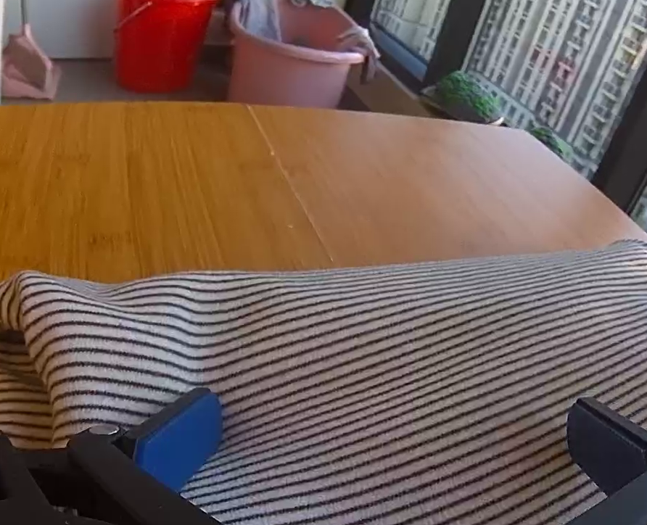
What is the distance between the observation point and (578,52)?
3.272 ft

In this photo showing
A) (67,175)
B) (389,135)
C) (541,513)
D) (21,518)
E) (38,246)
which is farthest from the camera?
(389,135)

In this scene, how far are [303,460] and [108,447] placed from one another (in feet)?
0.191

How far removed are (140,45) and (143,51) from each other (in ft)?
0.070

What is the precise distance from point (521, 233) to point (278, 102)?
1199 millimetres

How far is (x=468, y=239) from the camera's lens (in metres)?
0.286

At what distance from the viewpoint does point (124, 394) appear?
13.1 cm

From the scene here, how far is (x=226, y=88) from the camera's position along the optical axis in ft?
5.299

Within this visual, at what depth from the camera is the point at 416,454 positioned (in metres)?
0.133

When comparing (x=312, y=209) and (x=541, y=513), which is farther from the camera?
(x=312, y=209)

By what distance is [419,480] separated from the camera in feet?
0.421

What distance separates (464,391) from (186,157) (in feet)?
0.666

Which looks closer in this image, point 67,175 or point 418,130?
point 67,175

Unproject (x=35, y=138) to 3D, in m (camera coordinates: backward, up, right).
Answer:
(-0.268, 0.069, -0.164)

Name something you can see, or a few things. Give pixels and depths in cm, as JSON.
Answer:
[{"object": "red bucket", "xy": [162, 35], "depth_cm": 140.5}, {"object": "wooden table", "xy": [101, 198], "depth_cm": 24.0}]

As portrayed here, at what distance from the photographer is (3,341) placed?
151 millimetres

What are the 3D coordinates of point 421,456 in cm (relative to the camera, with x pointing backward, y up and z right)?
(-13.3, -5.0, 2.5)

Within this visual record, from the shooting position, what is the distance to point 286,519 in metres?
0.119
